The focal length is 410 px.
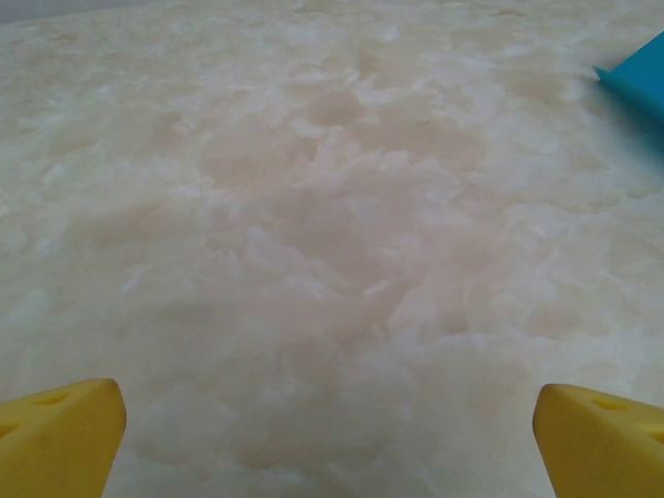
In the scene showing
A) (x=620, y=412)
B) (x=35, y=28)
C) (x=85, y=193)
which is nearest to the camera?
(x=620, y=412)

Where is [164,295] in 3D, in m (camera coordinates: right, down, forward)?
(-0.080, 0.022, 0.194)

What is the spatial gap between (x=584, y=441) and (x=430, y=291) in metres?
0.11

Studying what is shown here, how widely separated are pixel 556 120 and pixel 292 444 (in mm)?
237

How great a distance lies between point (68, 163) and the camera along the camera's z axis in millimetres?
252

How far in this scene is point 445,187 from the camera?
0.23 meters

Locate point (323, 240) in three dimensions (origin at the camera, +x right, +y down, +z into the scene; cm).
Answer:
(-0.4, -0.4, 20.8)

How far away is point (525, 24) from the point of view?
0.32 metres

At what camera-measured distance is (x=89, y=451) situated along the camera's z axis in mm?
82

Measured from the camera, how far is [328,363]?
171mm

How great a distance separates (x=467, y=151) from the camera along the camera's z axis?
240 millimetres

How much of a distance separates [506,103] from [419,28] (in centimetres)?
10.7

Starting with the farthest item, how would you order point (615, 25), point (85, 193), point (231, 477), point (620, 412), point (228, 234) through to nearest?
point (615, 25) > point (85, 193) > point (228, 234) > point (231, 477) > point (620, 412)

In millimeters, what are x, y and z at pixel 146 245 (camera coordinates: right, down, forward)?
(-96, -2, 211)

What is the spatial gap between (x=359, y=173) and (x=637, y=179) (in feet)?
0.49

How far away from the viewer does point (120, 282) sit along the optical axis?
0.653 ft

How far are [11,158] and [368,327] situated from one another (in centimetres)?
25.2

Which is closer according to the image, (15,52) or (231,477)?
(231,477)

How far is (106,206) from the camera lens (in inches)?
9.04

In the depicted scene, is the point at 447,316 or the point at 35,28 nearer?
the point at 447,316

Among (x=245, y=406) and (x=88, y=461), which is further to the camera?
(x=245, y=406)

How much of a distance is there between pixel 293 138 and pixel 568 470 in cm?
21.7

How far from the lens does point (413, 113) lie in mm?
262
